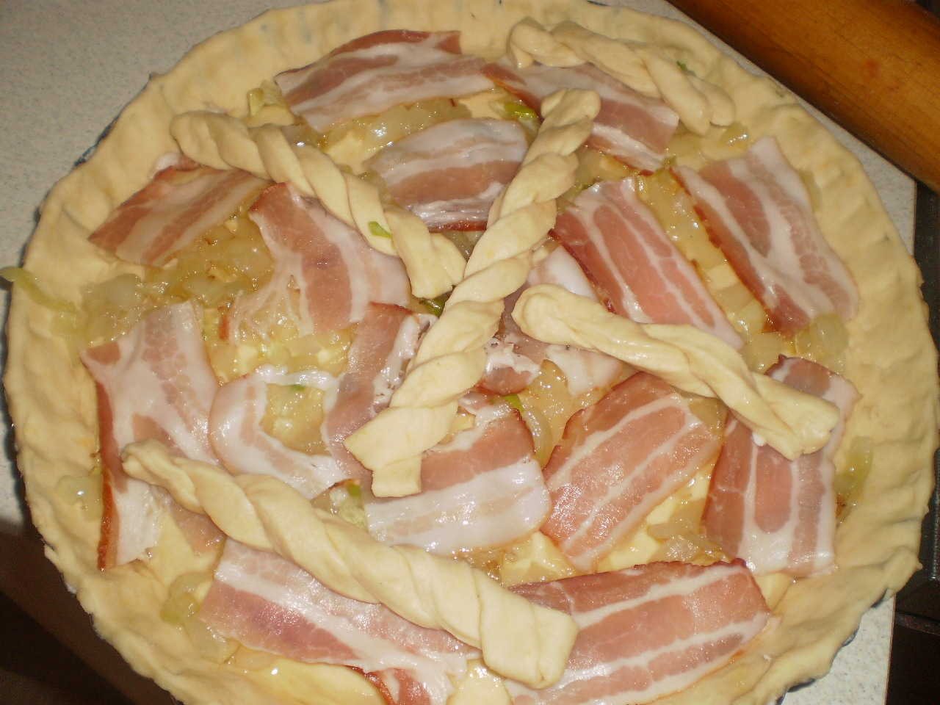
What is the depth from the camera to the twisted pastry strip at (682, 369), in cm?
30.6
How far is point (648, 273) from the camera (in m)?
0.334
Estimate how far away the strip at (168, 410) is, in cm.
30.5
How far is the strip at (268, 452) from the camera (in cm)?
29.9
